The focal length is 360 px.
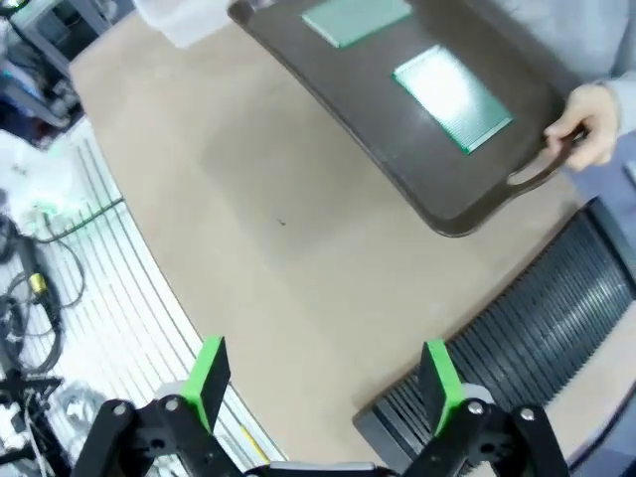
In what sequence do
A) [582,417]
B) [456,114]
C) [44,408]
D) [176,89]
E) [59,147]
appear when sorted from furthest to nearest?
1. [59,147]
2. [44,408]
3. [176,89]
4. [582,417]
5. [456,114]

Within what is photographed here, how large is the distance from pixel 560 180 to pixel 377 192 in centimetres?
30.3

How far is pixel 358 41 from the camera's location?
35.5 centimetres

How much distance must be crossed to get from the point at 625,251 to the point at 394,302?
1.249 ft

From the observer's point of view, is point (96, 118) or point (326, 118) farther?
point (96, 118)

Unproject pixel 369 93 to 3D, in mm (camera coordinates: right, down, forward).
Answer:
(54, -158, 343)

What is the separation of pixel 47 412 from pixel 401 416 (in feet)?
2.546

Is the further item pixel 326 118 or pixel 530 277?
pixel 326 118

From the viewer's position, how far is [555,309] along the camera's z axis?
418 mm

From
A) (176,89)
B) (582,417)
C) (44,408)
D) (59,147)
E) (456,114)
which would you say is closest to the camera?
(456,114)

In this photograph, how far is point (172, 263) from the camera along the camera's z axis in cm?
49.3

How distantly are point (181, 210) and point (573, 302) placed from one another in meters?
0.596

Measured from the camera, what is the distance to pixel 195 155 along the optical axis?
518 mm

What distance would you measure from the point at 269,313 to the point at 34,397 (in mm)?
659

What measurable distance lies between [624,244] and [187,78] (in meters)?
0.768

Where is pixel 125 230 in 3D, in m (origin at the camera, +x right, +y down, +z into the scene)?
(-0.390, -0.034, 0.653)

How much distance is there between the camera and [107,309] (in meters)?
0.629

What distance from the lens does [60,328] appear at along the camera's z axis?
627 millimetres

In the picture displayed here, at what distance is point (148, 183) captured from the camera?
1.697ft

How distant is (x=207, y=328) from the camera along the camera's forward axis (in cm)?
47.4

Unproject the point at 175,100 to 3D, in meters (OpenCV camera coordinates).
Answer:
(-0.241, -0.248, 0.539)

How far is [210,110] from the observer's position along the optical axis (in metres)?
0.528

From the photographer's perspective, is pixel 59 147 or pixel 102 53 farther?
pixel 59 147
